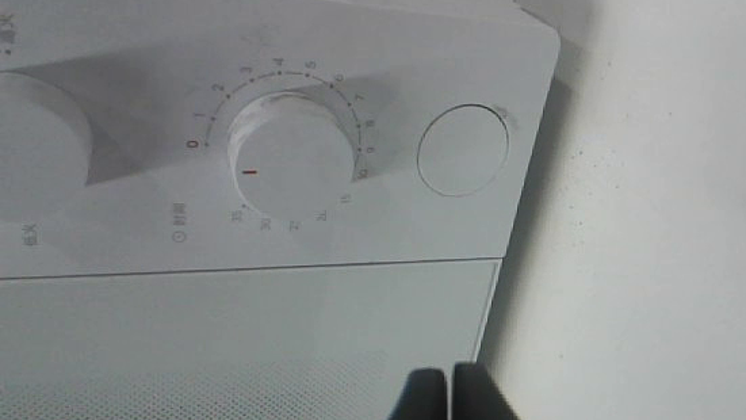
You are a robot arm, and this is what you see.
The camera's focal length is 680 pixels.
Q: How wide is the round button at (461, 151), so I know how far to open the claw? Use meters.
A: 0.03
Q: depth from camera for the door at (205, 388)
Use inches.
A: 10
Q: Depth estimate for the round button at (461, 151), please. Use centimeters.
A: 24
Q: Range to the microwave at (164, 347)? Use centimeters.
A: 23
